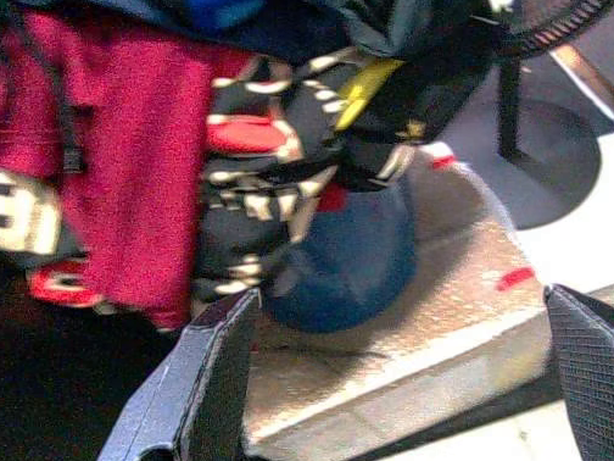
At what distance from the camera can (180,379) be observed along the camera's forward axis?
0.078 metres

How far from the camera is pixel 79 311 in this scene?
381mm

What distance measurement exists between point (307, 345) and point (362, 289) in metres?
0.104

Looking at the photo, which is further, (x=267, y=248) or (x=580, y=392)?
(x=267, y=248)

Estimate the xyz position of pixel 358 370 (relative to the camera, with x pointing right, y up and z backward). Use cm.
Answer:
(6.0, -16.0, -56.1)

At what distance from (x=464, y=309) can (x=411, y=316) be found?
0.061 metres

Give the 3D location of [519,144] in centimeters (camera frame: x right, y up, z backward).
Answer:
(37.4, 15.1, -84.4)

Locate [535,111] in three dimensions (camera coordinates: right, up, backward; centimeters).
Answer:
(41.3, 21.5, -86.6)

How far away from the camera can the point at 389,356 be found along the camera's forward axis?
21.81 inches

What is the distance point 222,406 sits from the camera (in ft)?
0.278

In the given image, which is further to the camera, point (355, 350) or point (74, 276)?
point (355, 350)

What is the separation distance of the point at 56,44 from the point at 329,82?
0.155m

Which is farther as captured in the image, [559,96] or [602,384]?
[559,96]

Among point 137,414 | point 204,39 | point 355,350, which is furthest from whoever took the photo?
point 355,350

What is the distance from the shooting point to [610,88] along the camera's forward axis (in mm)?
843

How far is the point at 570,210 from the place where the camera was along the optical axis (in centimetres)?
76.8

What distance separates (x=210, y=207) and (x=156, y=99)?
0.073 metres

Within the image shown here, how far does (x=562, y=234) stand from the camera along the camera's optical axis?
29.61 inches

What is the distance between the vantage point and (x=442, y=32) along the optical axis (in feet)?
0.964

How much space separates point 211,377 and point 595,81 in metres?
1.003

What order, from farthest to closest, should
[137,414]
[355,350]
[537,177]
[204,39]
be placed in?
[537,177], [355,350], [204,39], [137,414]

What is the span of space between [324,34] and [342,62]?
0.019 meters

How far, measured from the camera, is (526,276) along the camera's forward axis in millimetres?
532
